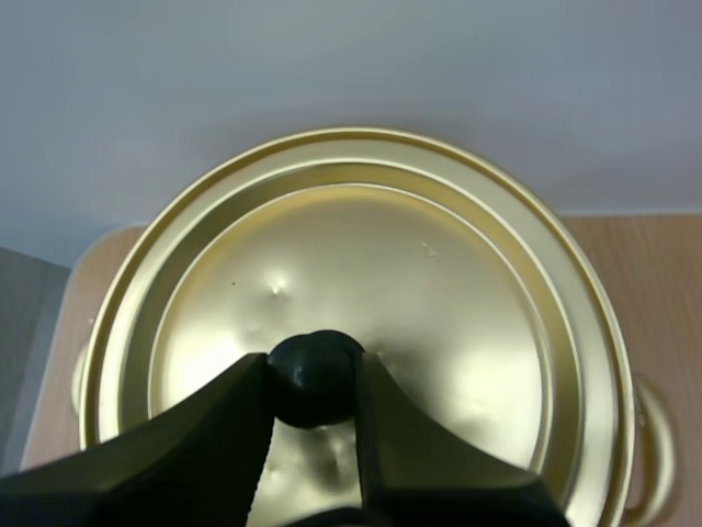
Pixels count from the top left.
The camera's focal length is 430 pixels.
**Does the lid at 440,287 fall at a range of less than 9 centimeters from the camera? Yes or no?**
No

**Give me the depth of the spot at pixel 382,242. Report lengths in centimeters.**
It's about 16.2 centimeters away.

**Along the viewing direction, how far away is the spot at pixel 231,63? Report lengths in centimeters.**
The depth is 13.7 centimeters.

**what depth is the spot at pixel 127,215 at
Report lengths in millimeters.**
Maybe 275 millimeters.

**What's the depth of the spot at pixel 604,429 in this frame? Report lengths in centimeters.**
That's 12.9 centimeters.

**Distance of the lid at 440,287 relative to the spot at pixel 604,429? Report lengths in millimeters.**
Around 67 millimeters.

